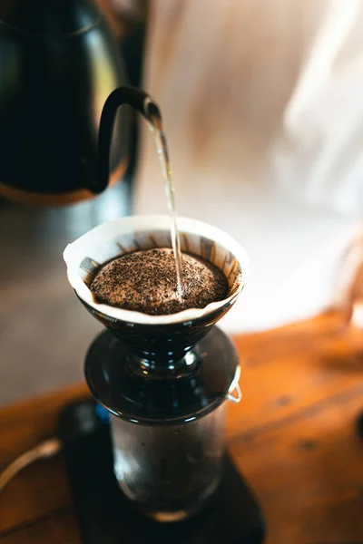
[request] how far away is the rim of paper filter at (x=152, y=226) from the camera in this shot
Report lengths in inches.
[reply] 20.3 inches
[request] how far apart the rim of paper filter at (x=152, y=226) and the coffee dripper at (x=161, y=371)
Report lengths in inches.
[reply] 3.8 inches
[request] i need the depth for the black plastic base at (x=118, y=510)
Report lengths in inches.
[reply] 22.6 inches
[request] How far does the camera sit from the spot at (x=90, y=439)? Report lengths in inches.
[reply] 24.4 inches
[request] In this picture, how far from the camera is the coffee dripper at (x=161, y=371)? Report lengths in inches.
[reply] 20.4 inches
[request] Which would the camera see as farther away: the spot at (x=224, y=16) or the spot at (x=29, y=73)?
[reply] the spot at (x=224, y=16)
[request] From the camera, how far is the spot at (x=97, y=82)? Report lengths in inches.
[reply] 19.2 inches
